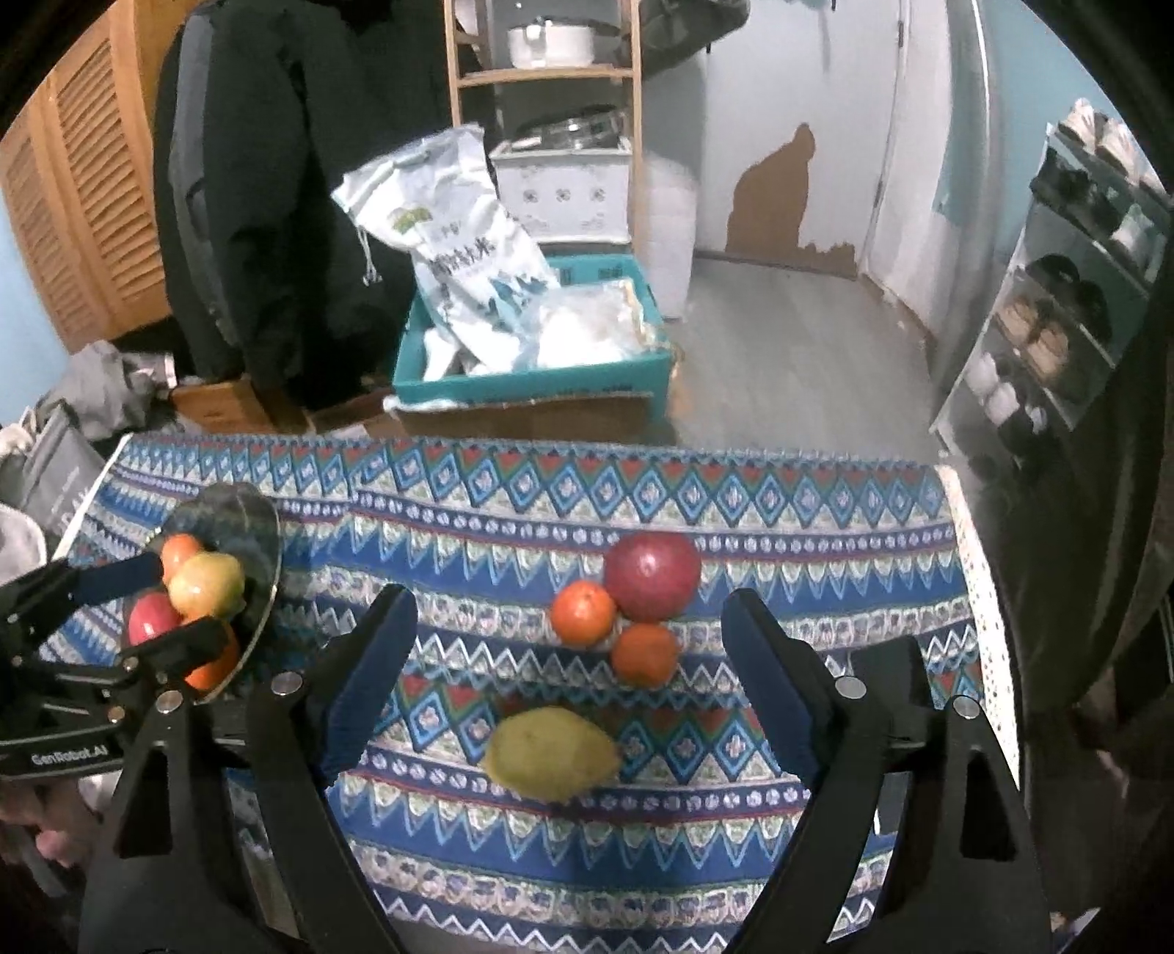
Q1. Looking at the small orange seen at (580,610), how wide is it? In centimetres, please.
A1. Maybe 4.5 cm.

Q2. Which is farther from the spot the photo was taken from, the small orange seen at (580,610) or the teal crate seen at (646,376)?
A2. Farther: the teal crate

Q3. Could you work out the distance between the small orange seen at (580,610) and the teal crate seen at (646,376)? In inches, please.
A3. roughly 13.2 in

